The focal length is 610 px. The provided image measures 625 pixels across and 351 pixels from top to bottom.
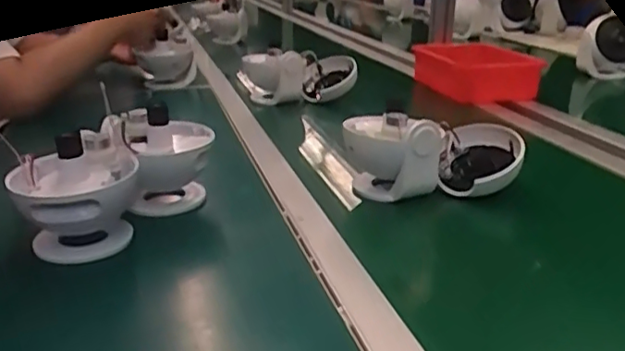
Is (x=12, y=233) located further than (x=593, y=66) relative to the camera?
No

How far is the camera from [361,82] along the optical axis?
1.185 m

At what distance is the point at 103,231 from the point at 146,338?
0.139 metres

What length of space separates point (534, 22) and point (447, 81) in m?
0.866

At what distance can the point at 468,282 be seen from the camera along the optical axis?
81.4 cm

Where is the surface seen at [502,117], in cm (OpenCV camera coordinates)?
(34.8, -10.6, 111.9)

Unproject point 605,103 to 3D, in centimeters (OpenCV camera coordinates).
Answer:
(68.1, -16.7, 142.1)

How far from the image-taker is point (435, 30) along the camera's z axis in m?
1.224

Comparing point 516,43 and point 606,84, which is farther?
point 516,43

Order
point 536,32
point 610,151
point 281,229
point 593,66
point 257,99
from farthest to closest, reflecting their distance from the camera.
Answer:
point 536,32, point 593,66, point 257,99, point 610,151, point 281,229

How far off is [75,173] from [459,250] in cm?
47.8

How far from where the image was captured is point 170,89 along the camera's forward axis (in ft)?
4.018

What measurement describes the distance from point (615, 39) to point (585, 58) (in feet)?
0.267

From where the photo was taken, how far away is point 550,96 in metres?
1.880

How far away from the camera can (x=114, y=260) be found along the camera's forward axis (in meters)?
0.594

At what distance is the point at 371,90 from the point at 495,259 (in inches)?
21.25

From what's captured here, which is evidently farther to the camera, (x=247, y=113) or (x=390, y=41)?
(x=390, y=41)

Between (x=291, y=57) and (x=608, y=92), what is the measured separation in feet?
2.645

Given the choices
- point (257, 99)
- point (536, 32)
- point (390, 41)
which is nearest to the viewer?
point (257, 99)

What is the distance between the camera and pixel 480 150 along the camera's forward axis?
772 millimetres

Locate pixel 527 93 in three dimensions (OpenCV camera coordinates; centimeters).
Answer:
(39.9, -15.2, 113.3)

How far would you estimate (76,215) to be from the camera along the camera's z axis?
562 millimetres

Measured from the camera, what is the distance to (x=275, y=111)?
3.570 feet
